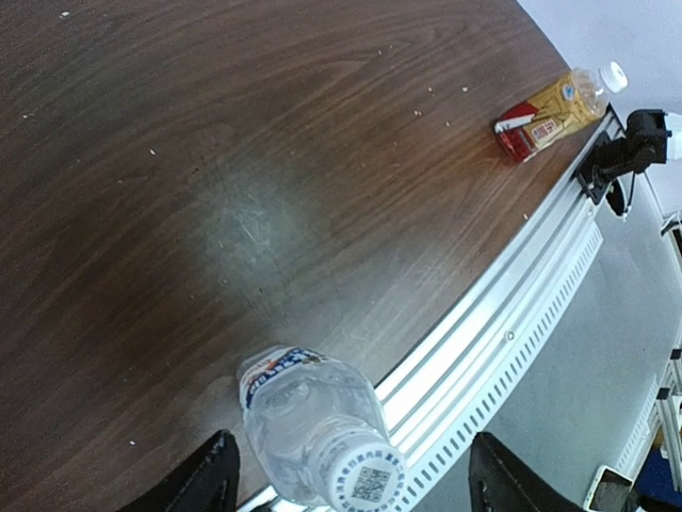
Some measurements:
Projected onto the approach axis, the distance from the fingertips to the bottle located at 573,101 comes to 29.0 centimeters.
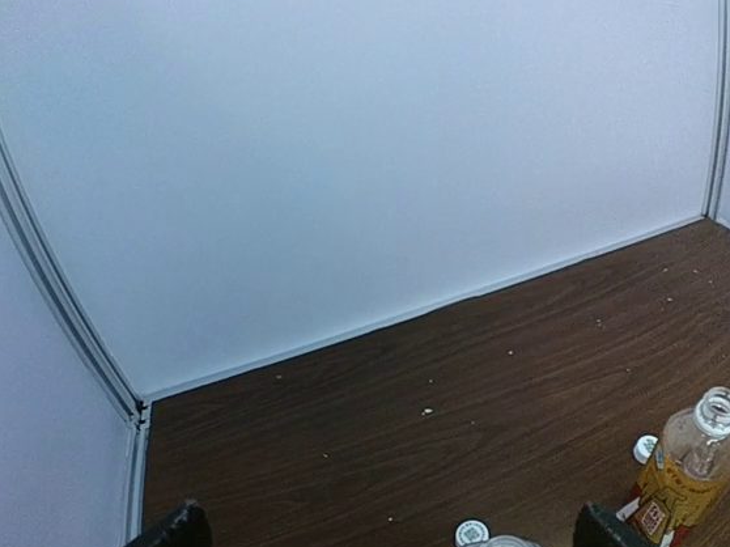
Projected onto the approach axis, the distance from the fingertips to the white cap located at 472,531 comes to 17.8 centimeters.
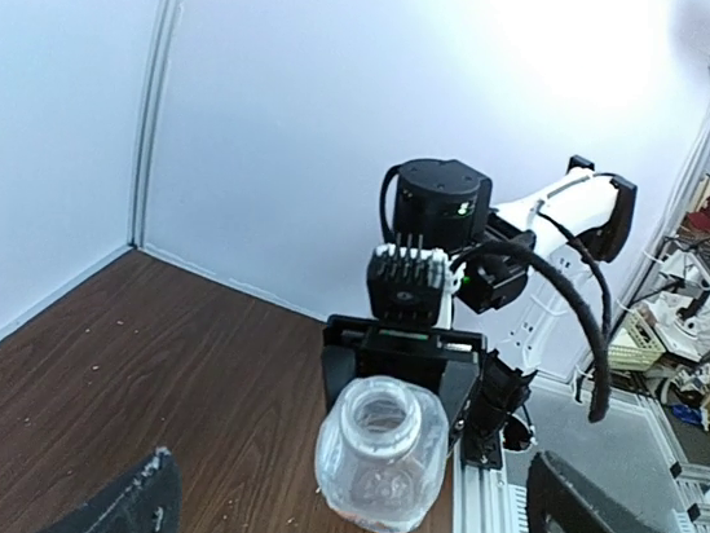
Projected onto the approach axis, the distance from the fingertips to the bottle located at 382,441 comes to 4.8 centimeters.
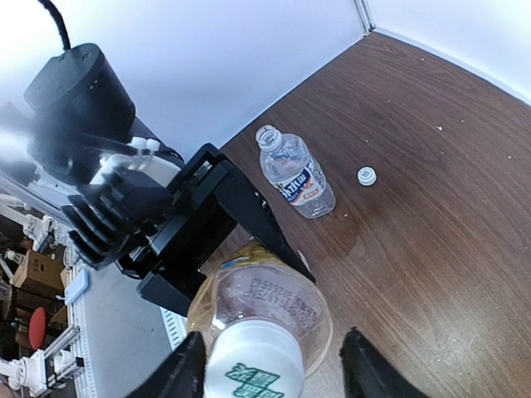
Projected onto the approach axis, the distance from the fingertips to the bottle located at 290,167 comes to 28.4 centimeters.
